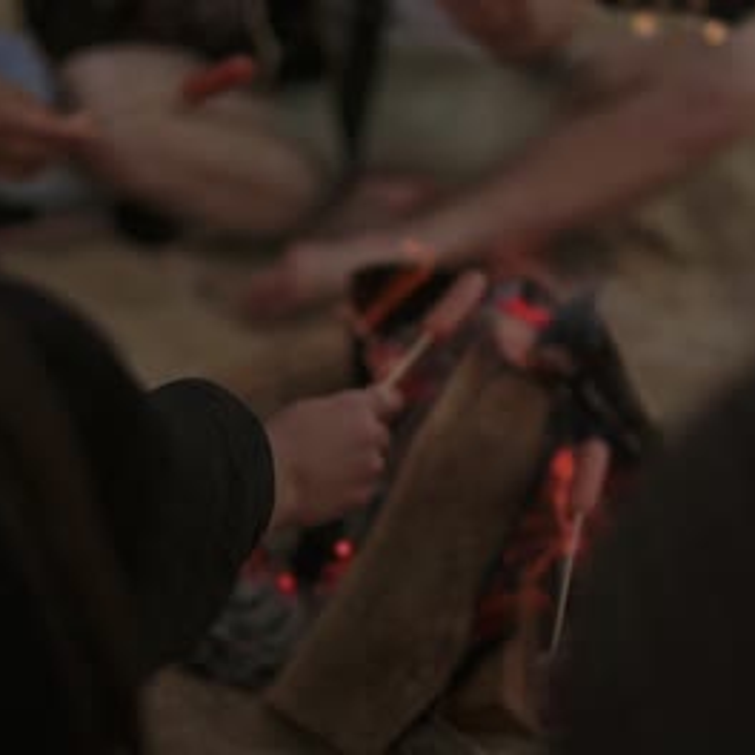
What's the distance to the roasting stick at [581, 510] from the camera position? No need to be exact. Use a full sentence. Measured from the camera, the roasting stick at [581, 510] is 275 centimetres away.
